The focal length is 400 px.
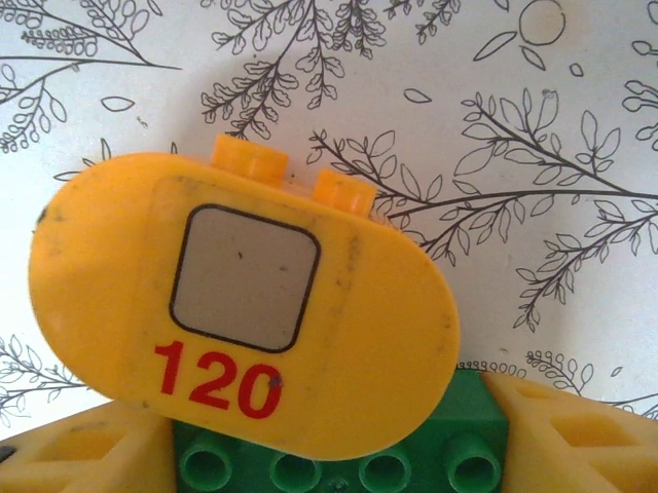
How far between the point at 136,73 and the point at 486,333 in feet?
0.306

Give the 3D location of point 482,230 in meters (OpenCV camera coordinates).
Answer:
(0.032, -0.003, 0.086)

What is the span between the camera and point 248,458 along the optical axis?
7.2cm

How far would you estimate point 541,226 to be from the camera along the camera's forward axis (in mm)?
86

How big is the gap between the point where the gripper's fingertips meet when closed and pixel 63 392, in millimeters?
65

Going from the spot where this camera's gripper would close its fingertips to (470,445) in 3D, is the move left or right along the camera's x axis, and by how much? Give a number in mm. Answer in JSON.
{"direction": "right", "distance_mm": 24}

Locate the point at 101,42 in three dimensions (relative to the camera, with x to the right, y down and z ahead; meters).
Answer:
(-0.046, -0.041, 0.079)

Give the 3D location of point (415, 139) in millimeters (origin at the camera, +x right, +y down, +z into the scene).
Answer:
(17, -22, 83)

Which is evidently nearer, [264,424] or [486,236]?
[264,424]

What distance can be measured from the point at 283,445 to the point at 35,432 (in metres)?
0.043

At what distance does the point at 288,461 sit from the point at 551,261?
6.8cm

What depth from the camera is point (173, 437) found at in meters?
0.076

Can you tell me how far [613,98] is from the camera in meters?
0.081

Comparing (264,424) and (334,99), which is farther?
(334,99)

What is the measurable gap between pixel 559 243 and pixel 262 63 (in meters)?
0.073

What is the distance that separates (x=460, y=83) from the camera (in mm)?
80

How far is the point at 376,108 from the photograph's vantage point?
8.1 cm

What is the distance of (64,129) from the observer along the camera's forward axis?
0.083 metres

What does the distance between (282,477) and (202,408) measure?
2.3cm

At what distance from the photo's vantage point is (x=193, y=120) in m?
0.082

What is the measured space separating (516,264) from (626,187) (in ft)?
0.091

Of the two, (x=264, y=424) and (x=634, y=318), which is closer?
(x=264, y=424)

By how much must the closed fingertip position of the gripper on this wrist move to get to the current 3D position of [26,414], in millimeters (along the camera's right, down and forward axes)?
(-75, 5, 2)

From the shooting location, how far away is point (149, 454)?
70mm
